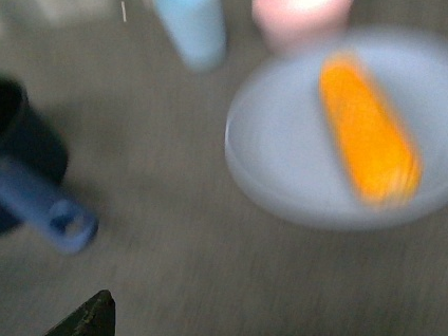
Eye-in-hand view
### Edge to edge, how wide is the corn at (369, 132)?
about 0.051 m

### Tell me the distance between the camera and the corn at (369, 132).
about 0.314 m

